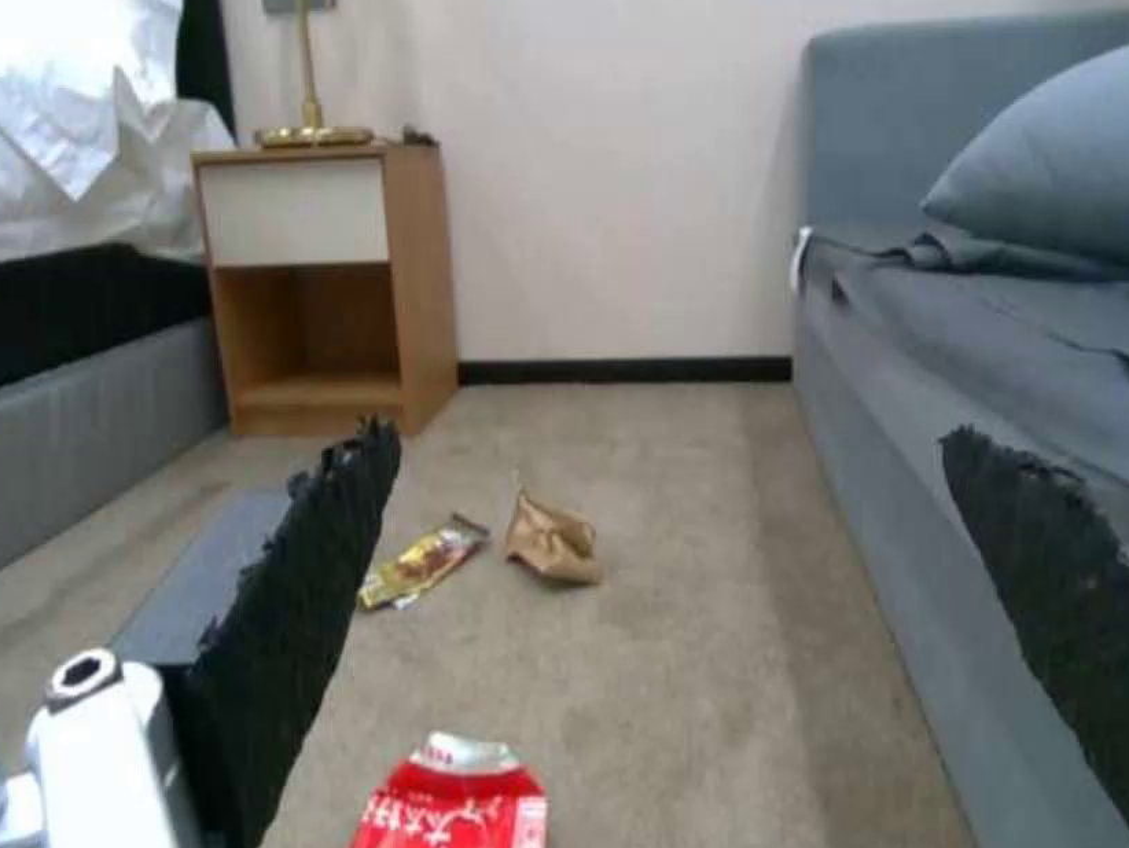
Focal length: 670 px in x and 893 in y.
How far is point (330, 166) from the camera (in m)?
1.262
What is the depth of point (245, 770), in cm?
7.2
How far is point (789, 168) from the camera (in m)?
1.494
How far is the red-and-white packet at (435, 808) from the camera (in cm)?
55.2
